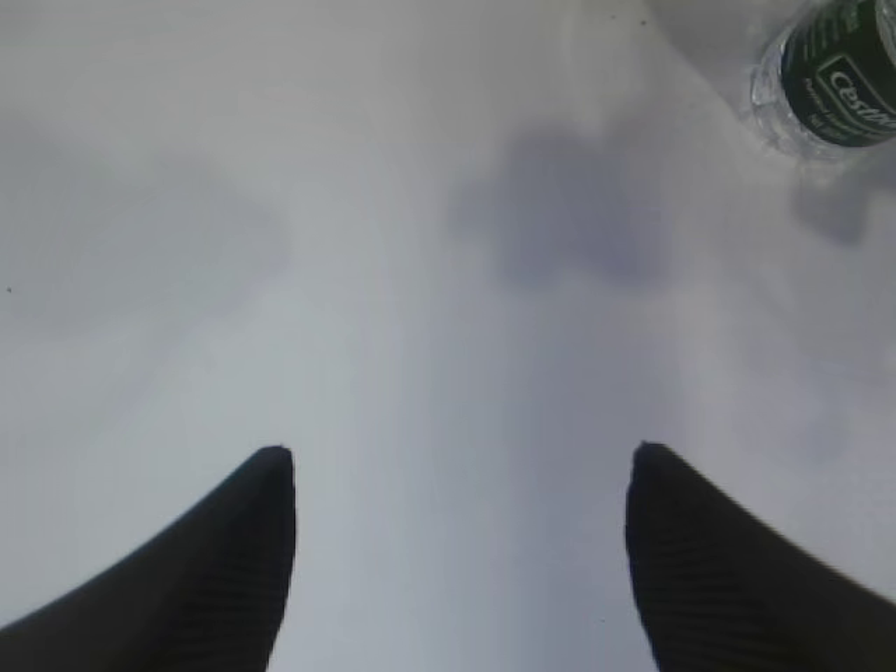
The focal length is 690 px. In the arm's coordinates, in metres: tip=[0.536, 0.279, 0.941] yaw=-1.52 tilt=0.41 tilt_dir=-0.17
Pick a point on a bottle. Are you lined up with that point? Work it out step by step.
Bottle: at (822, 91)
Going straight down, the gripper lands at: (418, 401)
Error right in the image ≈ 0.143 m
Error up in the image ≈ 0.117 m
Image right, in the arm's axes = (cos(yaw), sin(yaw)) = (cos(-1.52), sin(-1.52)) = (0.051, -0.999)
Image up, in the arm's axes = (-sin(yaw), cos(yaw)) = (0.999, 0.051)
Move = error right × image right + error up × image up = 0.143 × (0.051, -0.999) + 0.117 × (0.999, 0.051) = (0.124, -0.137) m
Target = tip + move = (0.536, 0.279) + (0.124, -0.137) = (0.660, 0.142) m
Distance to move = √(0.124² + (-0.137)²) = 0.185 m
Lined up (within 0.02 m)? 0.185 ≥ 0.02, so no
